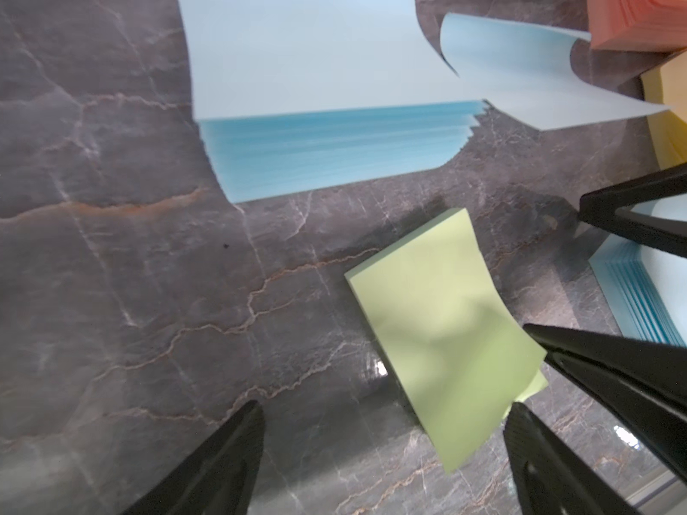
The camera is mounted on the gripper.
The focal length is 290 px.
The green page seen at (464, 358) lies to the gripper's right.
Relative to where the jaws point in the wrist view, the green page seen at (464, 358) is 0.4 inches up.
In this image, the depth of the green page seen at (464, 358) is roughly 4.1 inches.
